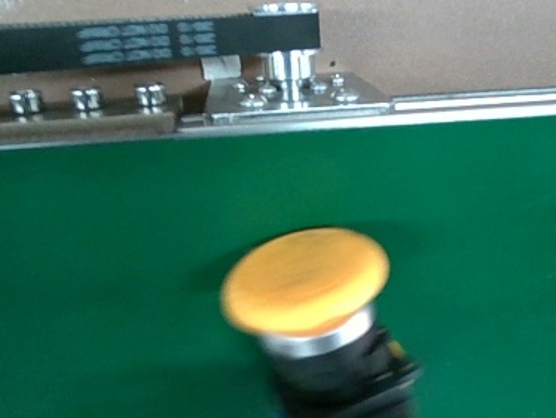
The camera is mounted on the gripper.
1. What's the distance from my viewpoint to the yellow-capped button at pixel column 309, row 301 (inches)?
About 5.6 in from the camera.
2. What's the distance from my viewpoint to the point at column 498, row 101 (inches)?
About 6.0 in from the camera.
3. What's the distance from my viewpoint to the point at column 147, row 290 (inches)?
About 6.3 in from the camera.
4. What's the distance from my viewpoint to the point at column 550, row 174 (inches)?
About 6.2 in from the camera.
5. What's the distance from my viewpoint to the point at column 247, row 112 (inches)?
About 6.0 in from the camera.
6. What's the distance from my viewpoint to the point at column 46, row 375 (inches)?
About 6.5 in from the camera.
